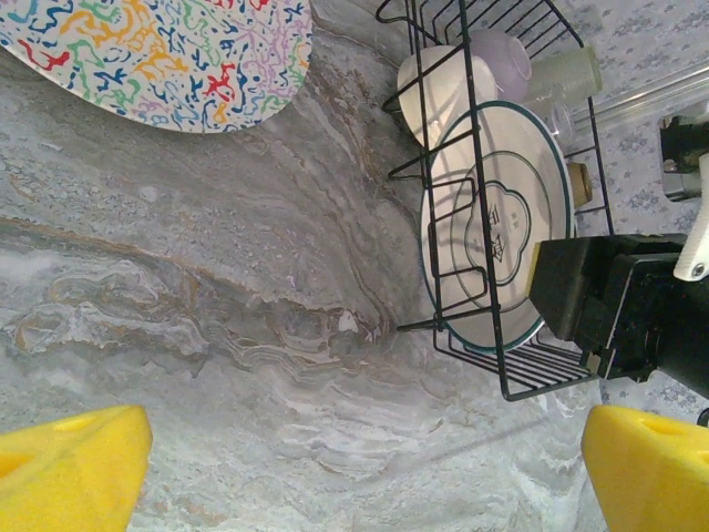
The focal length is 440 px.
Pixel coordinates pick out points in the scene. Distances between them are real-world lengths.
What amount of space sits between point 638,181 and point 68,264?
2.984 feet

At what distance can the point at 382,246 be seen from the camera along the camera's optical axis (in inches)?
16.18

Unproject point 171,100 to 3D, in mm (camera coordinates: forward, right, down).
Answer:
(270, -118, -104)

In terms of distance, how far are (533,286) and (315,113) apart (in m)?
0.237

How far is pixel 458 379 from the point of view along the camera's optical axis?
45.8 centimetres

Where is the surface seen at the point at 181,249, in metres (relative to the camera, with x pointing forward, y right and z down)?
(0.275, -0.113, -0.011)

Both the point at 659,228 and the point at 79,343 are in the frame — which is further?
the point at 659,228

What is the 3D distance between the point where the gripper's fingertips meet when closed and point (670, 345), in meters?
0.163

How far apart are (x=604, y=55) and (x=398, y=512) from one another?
75.6 centimetres

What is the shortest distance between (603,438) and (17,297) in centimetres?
25.4

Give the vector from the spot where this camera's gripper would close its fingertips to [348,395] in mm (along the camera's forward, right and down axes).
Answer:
(258, -11, 69)

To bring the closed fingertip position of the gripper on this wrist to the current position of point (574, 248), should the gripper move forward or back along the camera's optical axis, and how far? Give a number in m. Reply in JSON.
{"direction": "forward", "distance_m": 0.128}

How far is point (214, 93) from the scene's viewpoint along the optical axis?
294 millimetres

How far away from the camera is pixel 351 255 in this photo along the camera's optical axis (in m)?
0.380

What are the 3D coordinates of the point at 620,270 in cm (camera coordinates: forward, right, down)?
(18.5, 11.2, 0.2)

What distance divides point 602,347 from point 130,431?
0.196m

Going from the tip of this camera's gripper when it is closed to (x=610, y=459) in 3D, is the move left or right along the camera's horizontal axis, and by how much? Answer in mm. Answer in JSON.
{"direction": "right", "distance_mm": 48}

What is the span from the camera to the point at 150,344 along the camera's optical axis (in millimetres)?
253

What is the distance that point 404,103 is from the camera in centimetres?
42.3

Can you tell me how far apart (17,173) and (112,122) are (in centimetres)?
6.1

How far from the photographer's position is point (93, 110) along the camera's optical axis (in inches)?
9.95

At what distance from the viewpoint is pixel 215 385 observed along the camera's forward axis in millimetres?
276

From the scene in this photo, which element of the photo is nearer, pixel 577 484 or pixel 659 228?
pixel 577 484

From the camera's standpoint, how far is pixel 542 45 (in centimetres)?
68.1

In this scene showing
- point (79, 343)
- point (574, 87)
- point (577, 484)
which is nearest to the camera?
point (79, 343)

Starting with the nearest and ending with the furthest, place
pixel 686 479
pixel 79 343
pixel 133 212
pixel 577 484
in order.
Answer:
pixel 686 479 < pixel 79 343 < pixel 133 212 < pixel 577 484

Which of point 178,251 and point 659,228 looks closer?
point 178,251
